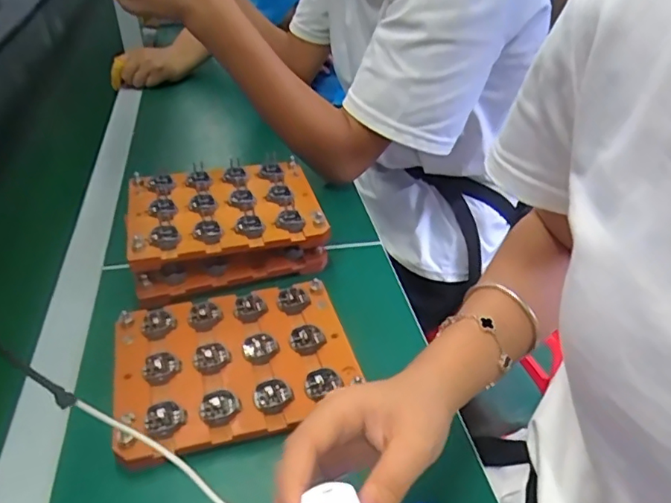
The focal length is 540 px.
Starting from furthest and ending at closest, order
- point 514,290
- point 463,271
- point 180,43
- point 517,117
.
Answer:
point 180,43, point 463,271, point 514,290, point 517,117

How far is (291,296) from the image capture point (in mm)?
495

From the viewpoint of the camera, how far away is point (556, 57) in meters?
0.264

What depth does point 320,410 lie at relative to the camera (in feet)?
0.899

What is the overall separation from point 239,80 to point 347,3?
1.022ft

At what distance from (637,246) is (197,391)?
1.037 ft

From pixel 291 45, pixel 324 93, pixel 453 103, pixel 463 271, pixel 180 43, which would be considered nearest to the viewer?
pixel 453 103

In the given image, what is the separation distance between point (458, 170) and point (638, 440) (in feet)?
1.815

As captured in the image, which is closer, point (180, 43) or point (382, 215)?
point (382, 215)

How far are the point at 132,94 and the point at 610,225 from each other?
0.885 m

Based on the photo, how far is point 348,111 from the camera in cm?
61.9

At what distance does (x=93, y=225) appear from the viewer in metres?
1.022

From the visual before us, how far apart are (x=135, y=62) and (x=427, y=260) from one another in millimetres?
610

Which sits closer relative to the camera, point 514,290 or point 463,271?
point 514,290

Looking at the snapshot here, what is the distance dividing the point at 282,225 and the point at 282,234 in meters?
0.015

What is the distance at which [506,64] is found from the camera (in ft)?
2.225

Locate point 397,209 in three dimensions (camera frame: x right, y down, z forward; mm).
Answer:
(89, -61, 789)

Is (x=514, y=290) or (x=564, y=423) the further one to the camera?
(x=514, y=290)

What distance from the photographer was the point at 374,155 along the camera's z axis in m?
0.655

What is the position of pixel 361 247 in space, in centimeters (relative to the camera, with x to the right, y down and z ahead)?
(2.8, -0.4, 59.6)

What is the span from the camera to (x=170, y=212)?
20.88 inches

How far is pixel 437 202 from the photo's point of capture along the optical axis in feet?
2.564

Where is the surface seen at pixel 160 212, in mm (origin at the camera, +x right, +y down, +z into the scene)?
(-173, -39, 531)
